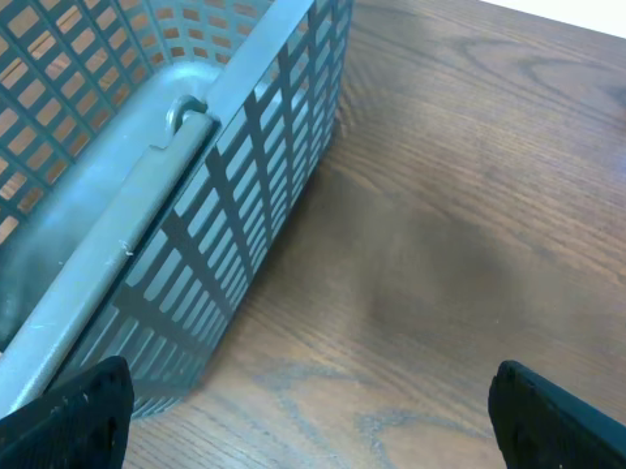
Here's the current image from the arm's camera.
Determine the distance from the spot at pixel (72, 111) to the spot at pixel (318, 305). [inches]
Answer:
Close to 12.5 in.
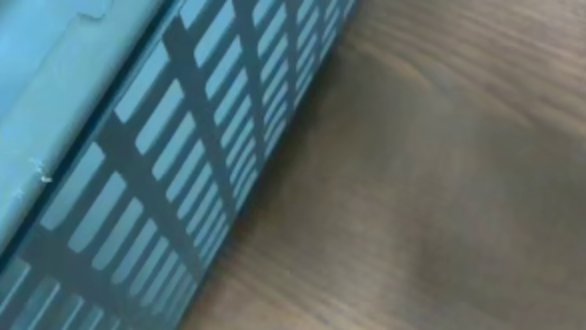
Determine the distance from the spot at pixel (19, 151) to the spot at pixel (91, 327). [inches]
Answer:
Close to 4.6 in.
